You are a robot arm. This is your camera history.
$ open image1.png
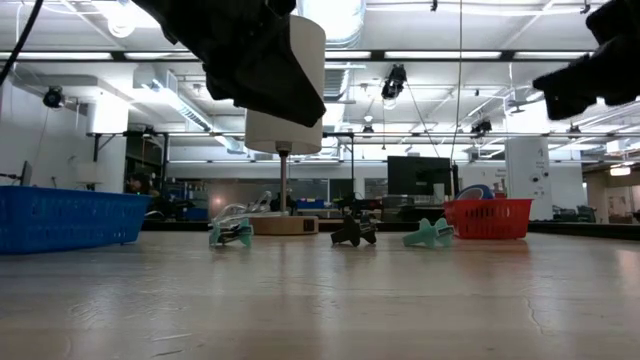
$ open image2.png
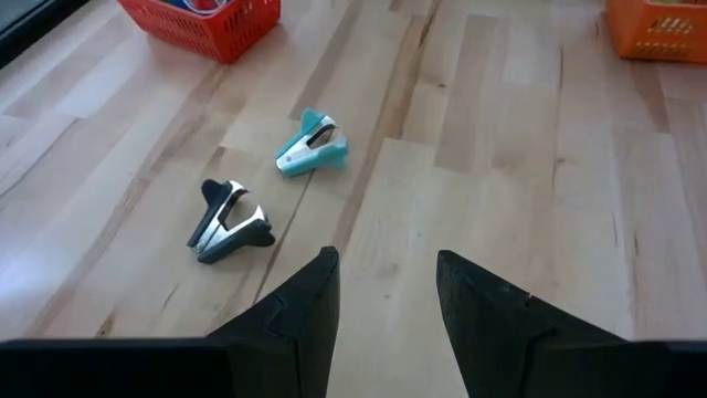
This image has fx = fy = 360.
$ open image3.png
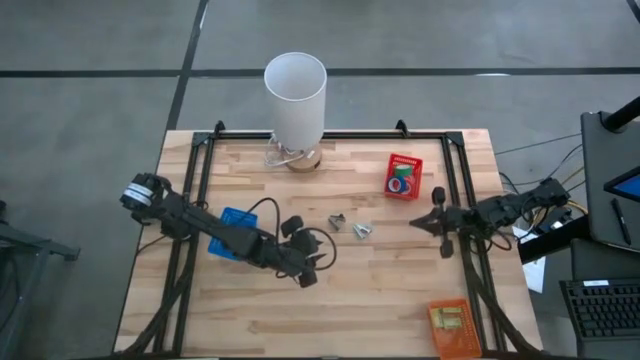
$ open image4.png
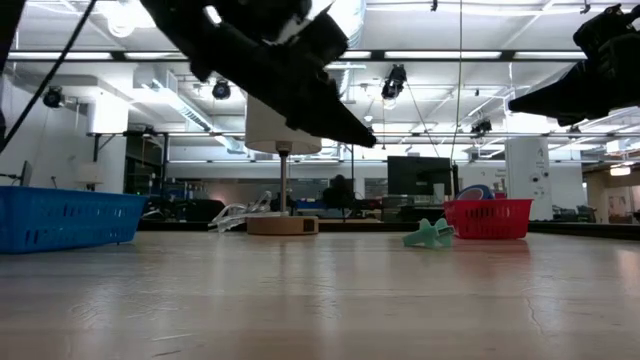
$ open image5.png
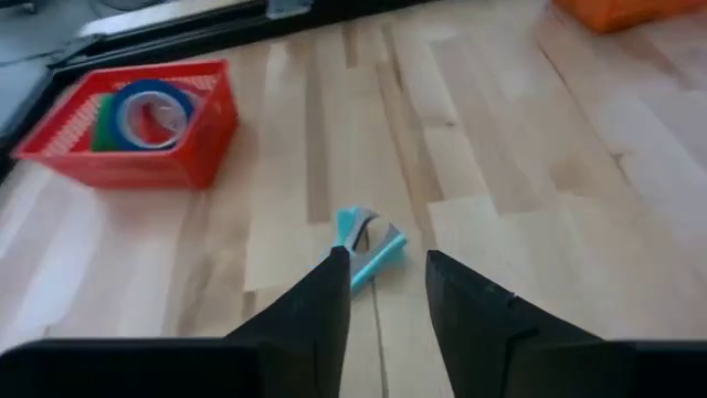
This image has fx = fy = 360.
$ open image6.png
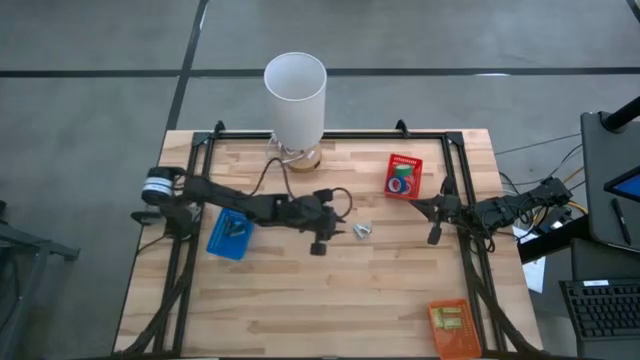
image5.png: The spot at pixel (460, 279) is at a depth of 83 mm.
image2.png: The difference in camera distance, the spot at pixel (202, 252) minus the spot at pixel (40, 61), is -133 mm.
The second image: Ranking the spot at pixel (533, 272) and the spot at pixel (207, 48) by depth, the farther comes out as the spot at pixel (207, 48).
